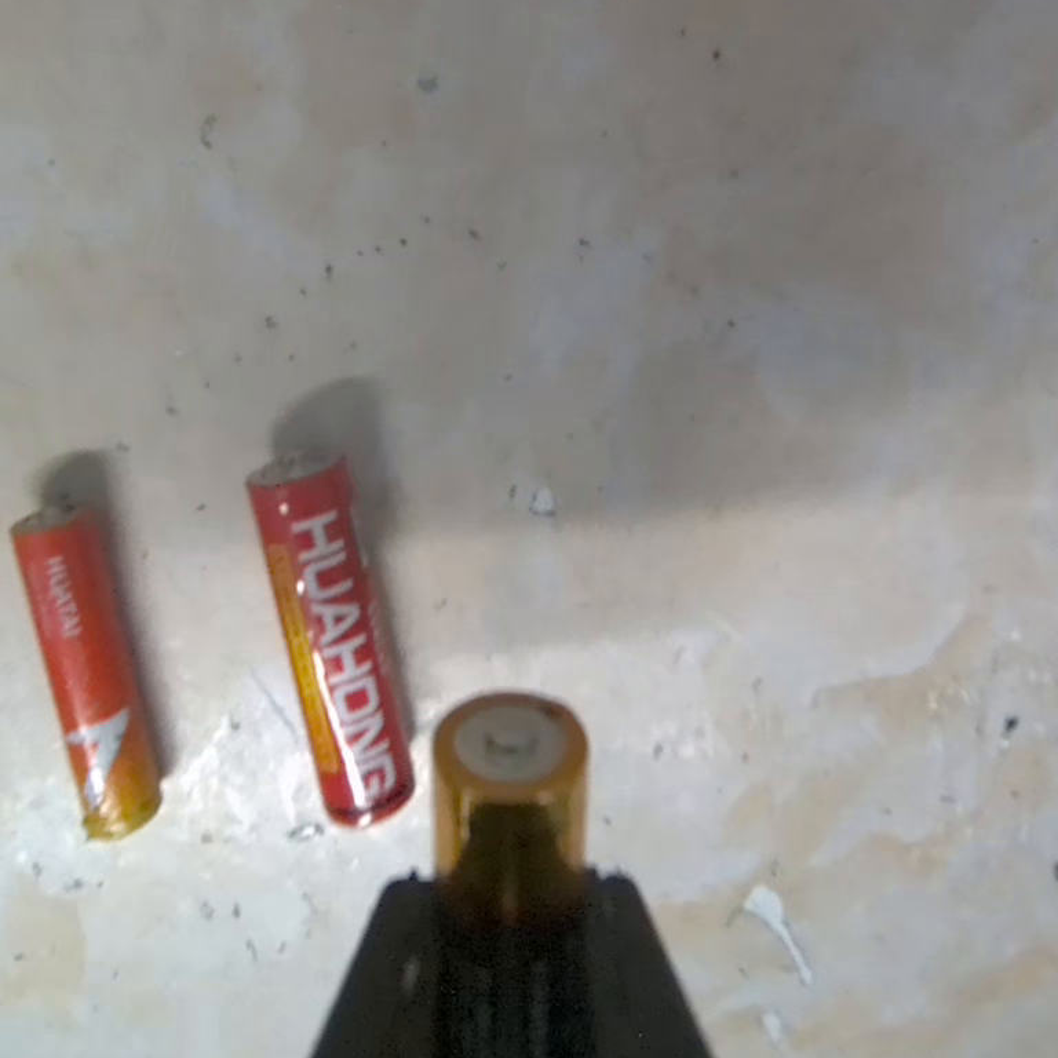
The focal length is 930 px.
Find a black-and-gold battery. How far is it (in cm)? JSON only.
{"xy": [509, 745], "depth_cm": 8.2}
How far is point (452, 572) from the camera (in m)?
0.133
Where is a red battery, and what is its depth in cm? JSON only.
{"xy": [298, 493], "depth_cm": 11.6}
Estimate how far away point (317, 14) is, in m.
0.118
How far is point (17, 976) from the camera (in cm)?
14.1
